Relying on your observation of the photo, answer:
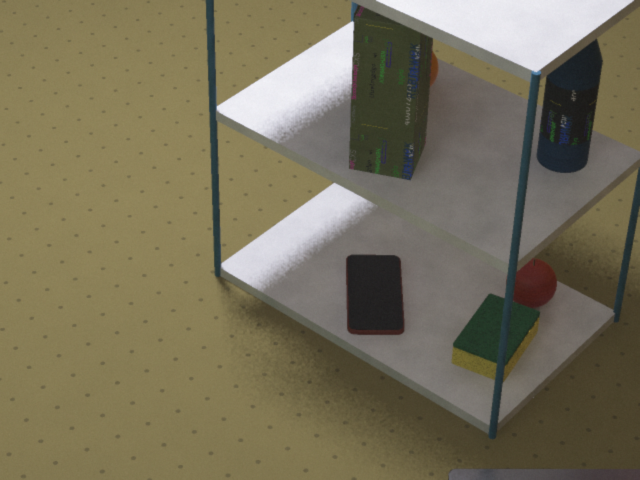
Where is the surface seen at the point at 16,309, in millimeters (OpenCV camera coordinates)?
(-388, 89, 2091)

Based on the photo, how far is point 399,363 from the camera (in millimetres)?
2005

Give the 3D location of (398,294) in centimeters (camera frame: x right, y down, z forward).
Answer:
(10.0, 7.0, 209.1)

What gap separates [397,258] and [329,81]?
265 mm

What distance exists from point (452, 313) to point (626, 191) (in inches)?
15.02

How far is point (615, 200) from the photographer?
7.497 feet

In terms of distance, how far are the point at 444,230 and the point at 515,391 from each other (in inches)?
10.63

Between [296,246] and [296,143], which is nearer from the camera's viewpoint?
[296,143]

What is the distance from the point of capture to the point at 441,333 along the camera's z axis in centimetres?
204.8

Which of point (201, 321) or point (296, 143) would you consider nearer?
point (296, 143)

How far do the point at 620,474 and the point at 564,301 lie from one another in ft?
0.968

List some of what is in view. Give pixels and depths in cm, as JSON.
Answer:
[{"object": "sponge", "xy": [485, 337], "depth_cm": 199.2}]

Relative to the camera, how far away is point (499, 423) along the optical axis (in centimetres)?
193.4

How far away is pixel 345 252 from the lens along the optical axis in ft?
7.106

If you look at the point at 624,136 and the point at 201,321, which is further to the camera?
the point at 624,136

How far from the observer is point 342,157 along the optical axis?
1.910 meters

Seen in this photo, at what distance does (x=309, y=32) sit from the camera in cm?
260.6

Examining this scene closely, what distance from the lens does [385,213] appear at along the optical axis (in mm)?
2231
